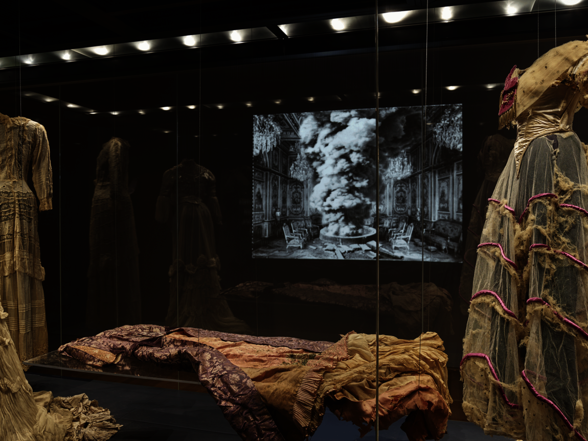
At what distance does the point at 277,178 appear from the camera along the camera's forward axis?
5.42 ft

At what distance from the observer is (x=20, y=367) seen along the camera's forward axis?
83.8 inches

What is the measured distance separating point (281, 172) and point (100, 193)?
2.59 ft

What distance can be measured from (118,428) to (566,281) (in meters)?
2.01

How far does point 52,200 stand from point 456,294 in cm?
180

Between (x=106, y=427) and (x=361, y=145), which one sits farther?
(x=106, y=427)

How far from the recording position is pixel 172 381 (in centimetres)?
205

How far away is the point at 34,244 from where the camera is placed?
2.09m

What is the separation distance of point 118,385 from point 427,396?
149cm

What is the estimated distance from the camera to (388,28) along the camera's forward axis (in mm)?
1647

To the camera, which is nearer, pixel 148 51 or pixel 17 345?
pixel 148 51

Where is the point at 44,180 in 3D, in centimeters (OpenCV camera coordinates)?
(-111, -18, 198)

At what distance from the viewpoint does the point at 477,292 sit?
1404 mm

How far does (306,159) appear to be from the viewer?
63.8 inches

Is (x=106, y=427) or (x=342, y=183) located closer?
(x=342, y=183)

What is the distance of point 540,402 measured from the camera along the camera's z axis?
4.13ft

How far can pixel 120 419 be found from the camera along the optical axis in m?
2.16

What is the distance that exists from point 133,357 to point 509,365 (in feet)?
4.75

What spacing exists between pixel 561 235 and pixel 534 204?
11 centimetres

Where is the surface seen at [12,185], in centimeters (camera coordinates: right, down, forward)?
(-137, -17, 216)

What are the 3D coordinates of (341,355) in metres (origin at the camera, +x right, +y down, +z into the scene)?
(0.18, 0.51, 1.68)
